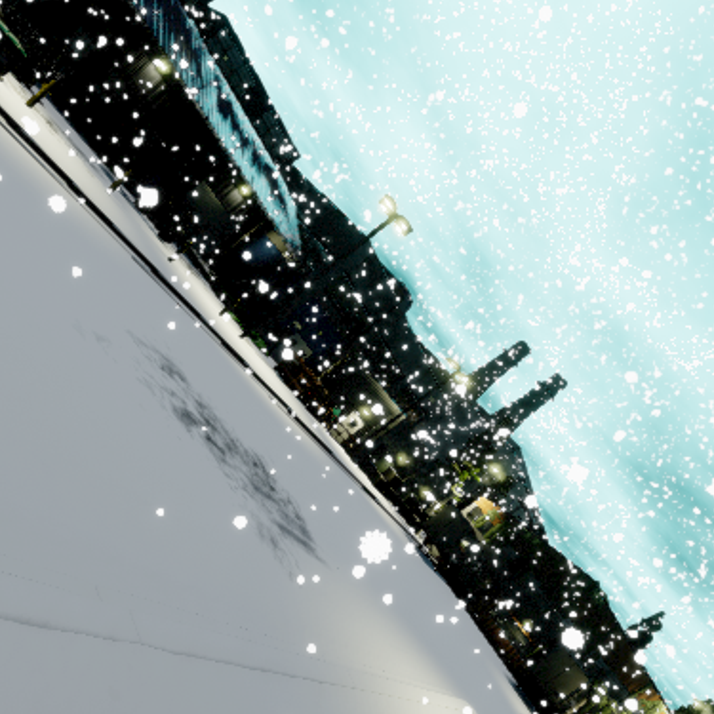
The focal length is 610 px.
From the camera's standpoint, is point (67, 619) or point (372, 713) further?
point (372, 713)

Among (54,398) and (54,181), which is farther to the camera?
(54,181)

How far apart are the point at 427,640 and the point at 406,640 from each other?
3755 mm

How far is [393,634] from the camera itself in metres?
14.9

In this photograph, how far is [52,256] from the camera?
11.2 m

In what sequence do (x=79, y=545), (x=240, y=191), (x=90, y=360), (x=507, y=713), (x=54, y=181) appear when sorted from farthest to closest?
(x=240, y=191) > (x=507, y=713) > (x=54, y=181) > (x=90, y=360) > (x=79, y=545)

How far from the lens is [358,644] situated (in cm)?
1133

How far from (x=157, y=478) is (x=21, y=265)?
4083 millimetres

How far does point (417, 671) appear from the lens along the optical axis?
1455 cm

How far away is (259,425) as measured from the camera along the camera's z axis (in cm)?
1911

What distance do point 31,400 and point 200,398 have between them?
7.72 m

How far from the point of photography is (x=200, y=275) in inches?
1506

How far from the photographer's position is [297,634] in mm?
8615

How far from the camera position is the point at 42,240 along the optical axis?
37.2 feet

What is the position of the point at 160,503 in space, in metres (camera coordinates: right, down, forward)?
(-2.55, 1.91, 7.51)

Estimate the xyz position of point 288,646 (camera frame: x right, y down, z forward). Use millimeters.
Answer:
(-936, 3917, 7723)

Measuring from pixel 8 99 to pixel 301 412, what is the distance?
65.9ft

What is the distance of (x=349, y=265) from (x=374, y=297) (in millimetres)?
4457

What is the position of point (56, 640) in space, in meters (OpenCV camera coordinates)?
(-1.96, 1.85, 3.62)

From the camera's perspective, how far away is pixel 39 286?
9293 millimetres

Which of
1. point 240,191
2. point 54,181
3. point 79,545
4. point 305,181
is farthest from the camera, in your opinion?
point 305,181

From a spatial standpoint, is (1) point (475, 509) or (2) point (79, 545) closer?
(2) point (79, 545)

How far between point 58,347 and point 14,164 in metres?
7.72
